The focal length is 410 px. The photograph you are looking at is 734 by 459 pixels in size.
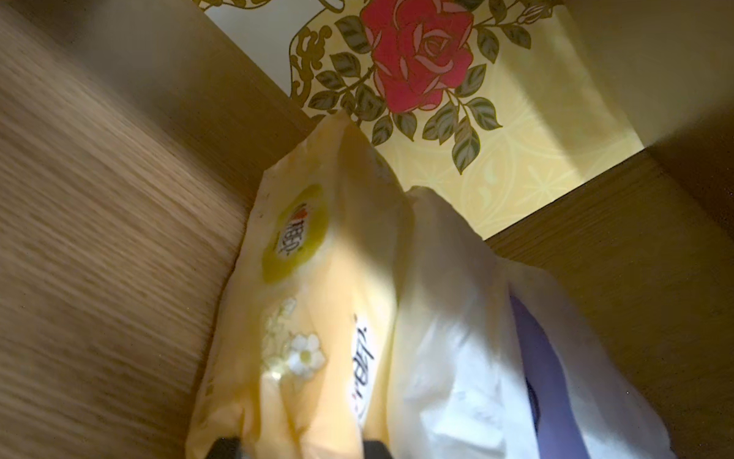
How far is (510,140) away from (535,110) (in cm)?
3.7

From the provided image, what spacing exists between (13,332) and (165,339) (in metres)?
0.038

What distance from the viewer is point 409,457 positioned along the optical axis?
0.117 m

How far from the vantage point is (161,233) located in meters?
0.124

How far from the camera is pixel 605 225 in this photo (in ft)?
0.949

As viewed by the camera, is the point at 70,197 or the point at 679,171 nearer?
the point at 70,197

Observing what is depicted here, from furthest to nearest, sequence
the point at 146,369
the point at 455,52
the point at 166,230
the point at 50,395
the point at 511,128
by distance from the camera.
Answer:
the point at 511,128
the point at 455,52
the point at 166,230
the point at 146,369
the point at 50,395

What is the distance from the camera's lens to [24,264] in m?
0.085

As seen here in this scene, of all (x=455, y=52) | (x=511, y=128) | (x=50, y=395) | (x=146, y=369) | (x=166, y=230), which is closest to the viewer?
(x=50, y=395)

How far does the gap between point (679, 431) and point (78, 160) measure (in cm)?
26.8

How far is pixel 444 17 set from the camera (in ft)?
1.373

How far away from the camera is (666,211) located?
27.1cm

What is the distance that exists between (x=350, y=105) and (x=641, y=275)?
1.008 ft

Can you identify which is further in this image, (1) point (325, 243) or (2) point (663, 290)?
(2) point (663, 290)

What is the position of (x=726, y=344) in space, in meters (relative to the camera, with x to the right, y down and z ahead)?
(0.160, 0.049, 0.221)

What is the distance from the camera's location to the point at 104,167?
11.7 centimetres

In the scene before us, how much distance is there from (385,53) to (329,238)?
35.9cm

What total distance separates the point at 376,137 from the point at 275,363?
41.6 centimetres

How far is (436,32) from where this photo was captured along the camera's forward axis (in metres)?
0.426

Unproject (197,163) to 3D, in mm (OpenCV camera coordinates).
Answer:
(-68, -24, 153)

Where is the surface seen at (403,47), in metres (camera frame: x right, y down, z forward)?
(0.033, -0.174, 0.433)

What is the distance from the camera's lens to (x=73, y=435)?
0.079 metres

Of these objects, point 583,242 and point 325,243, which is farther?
point 583,242
